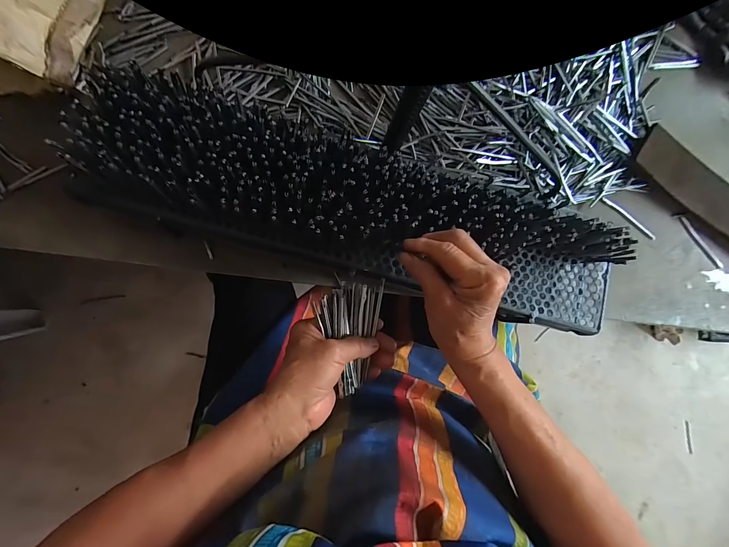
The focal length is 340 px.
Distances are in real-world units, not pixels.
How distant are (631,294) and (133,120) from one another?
0.669 metres

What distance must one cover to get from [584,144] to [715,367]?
1.133 m

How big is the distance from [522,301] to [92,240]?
52.3cm

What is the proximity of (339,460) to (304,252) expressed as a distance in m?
0.210

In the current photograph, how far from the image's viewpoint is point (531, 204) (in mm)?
369

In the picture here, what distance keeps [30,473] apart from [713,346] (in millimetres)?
1976

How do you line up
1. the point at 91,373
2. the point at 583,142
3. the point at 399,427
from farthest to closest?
the point at 91,373
the point at 583,142
the point at 399,427

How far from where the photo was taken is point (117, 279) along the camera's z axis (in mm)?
867

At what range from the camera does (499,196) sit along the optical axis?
36.6cm

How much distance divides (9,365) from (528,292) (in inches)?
44.73

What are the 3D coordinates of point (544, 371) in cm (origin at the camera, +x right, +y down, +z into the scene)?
(55.2, 30.0, 103.8)

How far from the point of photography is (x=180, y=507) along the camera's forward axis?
0.815ft

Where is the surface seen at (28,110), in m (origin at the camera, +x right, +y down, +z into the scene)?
(-0.413, -0.200, 0.417)

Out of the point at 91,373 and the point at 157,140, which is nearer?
the point at 157,140

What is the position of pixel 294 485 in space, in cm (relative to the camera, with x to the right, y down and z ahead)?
(-5.1, 15.6, 25.0)

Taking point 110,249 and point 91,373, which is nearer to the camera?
point 110,249

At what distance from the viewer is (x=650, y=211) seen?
0.532 m

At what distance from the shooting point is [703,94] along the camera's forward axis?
1.830ft

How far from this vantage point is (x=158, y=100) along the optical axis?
1.052 feet

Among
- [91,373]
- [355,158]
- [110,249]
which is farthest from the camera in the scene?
[91,373]

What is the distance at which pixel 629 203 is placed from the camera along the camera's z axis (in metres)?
0.533

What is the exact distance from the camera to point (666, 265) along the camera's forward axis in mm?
527
